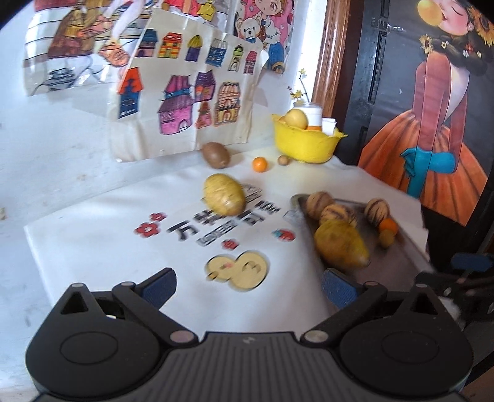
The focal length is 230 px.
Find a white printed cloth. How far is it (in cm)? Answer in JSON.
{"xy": [93, 235], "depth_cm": 23.8}
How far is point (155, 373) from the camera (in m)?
0.043
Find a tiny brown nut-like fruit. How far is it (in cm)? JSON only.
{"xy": [283, 160], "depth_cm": 55.2}
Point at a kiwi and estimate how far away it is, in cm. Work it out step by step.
Position in the image: (216, 155)
Opposite edges: (207, 162), (224, 147)
Size in pixels = sqrt((224 - 207)**2 + (162 - 147)**2) = 23 px
Physical size ~ 4.7 cm
Distance from the camera = focal length * physical size / size in pixels = 230 * 4.7 / 23 = 47.0 cm
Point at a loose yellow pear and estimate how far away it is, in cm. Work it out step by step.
Position in the image: (224, 198)
Opposite edges: (224, 173), (224, 216)
Size in pixels = 216 - 173 = 43 px
Physical size ~ 5.9 cm
Distance from the camera = focal length * physical size / size in pixels = 230 * 5.9 / 43 = 31.6 cm
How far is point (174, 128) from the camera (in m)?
0.390
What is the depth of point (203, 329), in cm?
17.3
